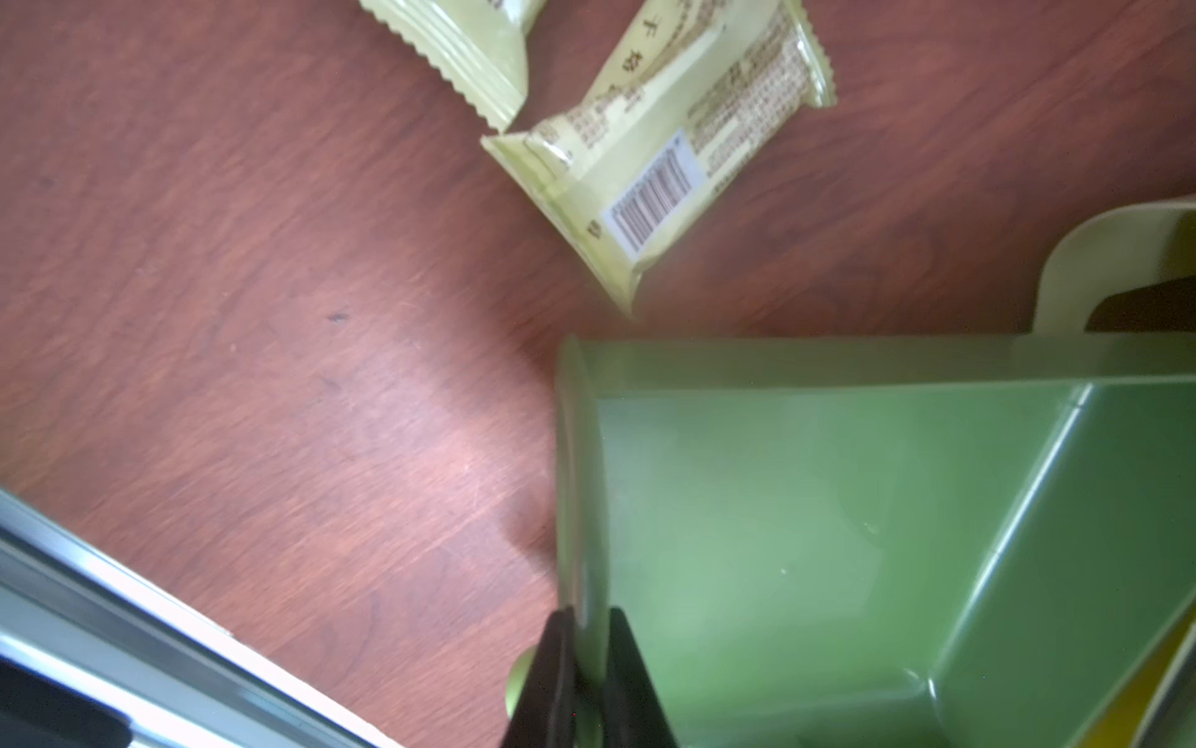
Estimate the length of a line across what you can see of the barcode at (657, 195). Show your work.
True span ≈ 1.2 cm
Opposite edges: (639, 178), (674, 211)
Apparent span = √((674 − 639)² + (211 − 178)²) = 48 px
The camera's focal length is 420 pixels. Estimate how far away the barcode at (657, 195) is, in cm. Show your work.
Distance from the camera = focal length × true span ÷ apparent span = 420 × 1.2 ÷ 48 = 10.5 cm
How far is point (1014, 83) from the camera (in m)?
0.133
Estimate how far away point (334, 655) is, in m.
0.161
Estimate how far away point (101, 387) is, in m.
0.112
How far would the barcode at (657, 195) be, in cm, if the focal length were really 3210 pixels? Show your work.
Distance from the camera = focal length × true span ÷ apparent span = 3210 × 1.2 ÷ 48 = 80.2 cm
